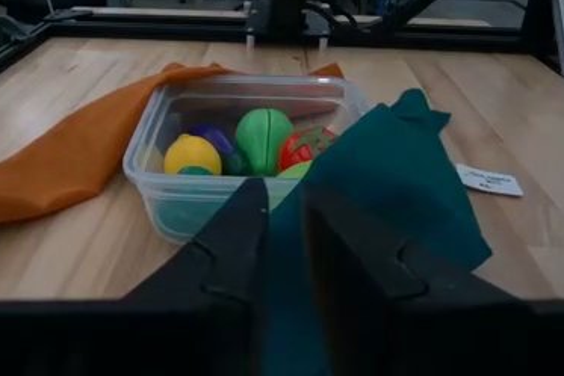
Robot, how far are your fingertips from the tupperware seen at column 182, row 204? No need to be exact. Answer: 0.20m
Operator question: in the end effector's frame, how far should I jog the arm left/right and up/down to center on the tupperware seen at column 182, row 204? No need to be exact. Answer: 0.05m left / 0.10m down
